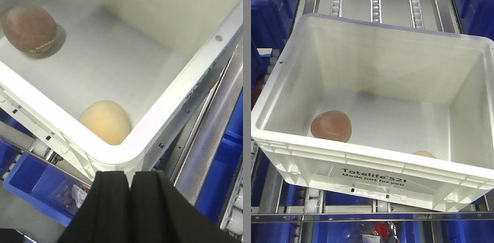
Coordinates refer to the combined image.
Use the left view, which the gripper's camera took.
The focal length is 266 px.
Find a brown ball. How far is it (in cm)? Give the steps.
Pixel: (29, 29)
Opposite edges: (12, 45), (47, 10)
Span in the image = sqrt((47 - 12)**2 + (45 - 10)**2) = 49 px
True span ~ 8.1 cm
Depth = focal length * true span / span in the image = 266 * 8.1 / 49 = 44.0 cm
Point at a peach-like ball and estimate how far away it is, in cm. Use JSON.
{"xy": [104, 121], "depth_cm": 35.1}
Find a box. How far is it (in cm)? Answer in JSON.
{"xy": [134, 145], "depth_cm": 18.5}
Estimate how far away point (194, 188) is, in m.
0.36
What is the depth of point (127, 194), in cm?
9.7
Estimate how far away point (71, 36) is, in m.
0.47
